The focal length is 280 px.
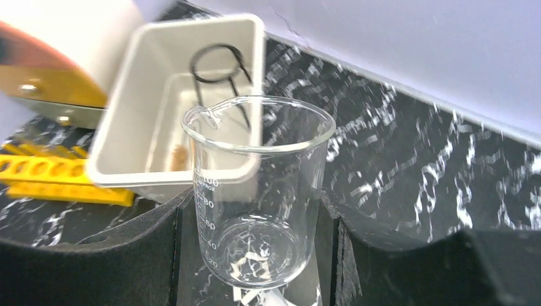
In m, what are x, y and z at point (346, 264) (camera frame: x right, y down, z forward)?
(0.021, 0.031, 0.077)

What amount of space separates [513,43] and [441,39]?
9.2cm

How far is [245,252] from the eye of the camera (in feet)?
0.347

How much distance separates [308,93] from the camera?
1.801ft

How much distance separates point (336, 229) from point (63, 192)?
1.778 feet

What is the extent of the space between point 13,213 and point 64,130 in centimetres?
17.4

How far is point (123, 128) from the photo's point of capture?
40.4cm

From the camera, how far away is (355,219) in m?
0.091

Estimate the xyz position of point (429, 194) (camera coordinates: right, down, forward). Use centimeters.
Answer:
(24.2, 6.3, 42.5)

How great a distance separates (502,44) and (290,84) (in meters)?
0.338

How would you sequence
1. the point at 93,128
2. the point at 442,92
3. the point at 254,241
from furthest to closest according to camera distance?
the point at 93,128
the point at 442,92
the point at 254,241

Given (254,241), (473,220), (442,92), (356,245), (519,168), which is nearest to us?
(356,245)

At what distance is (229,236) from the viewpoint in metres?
0.105

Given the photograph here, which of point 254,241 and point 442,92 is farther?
point 442,92

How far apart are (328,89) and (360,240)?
1.667 feet

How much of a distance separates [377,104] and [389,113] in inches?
1.03

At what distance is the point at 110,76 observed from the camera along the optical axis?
444 mm

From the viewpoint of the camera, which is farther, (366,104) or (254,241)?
(366,104)

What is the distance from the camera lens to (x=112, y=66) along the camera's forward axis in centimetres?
44.7

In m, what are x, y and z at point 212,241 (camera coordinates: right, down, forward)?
(-0.022, 0.034, 0.108)

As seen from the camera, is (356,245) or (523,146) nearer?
(356,245)

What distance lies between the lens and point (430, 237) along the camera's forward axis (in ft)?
1.294

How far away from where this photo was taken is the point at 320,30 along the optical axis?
22.75 inches
